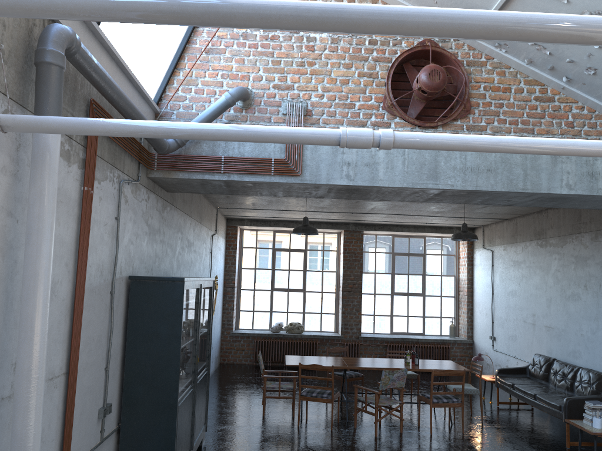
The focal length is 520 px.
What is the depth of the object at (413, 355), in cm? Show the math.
Endpoints: (414, 348), (414, 364)
Physical size: about 27.8 cm
Apparent size = 364 - 348 = 16 px
Distance from the camera = focal length * physical size / apparent size = 520 * 27.8 / 16 = 903.5 cm
